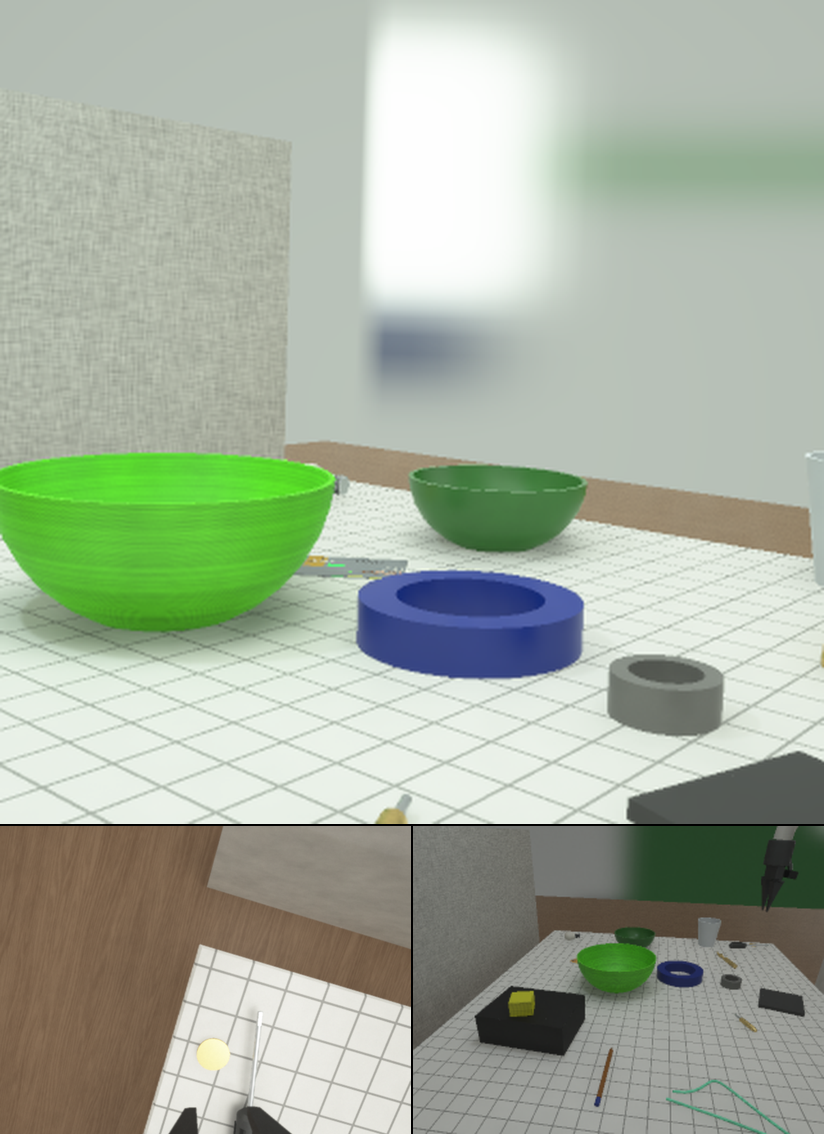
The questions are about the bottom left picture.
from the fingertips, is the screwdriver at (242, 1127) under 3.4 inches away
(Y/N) N
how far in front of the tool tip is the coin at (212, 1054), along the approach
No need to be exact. Approx. 11 centimetres
